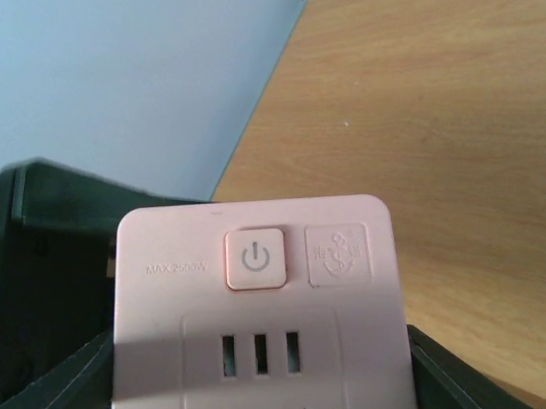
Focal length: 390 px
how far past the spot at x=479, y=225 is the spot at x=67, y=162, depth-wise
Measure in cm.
Roughly 20 cm.
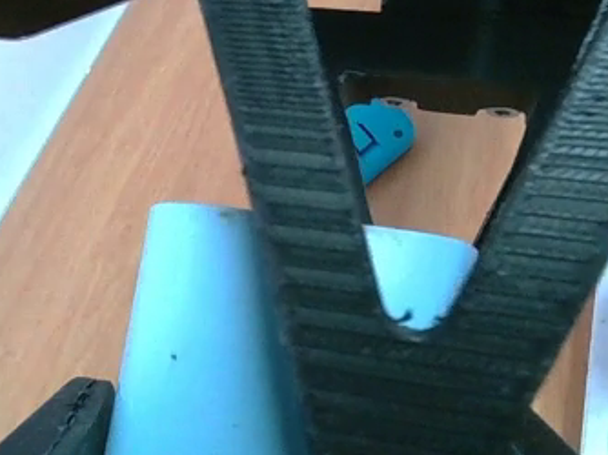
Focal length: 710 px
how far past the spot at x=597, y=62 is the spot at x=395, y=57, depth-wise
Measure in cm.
Roughly 6 cm.
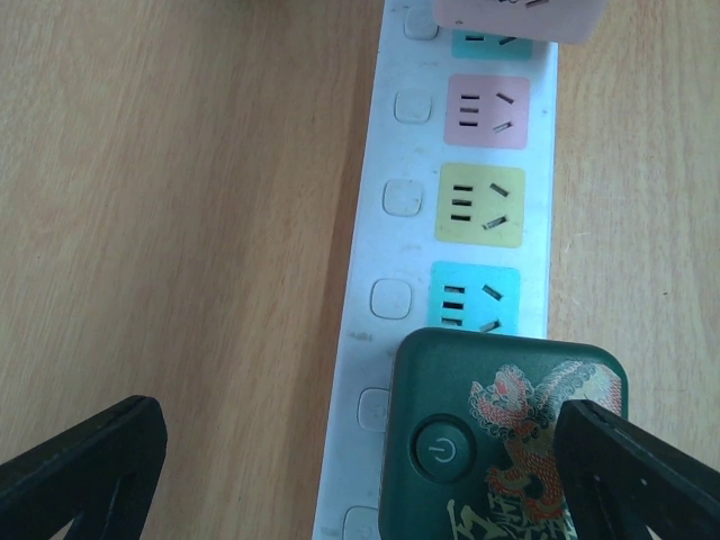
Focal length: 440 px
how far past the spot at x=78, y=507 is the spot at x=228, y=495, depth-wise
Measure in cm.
Roughly 12 cm.
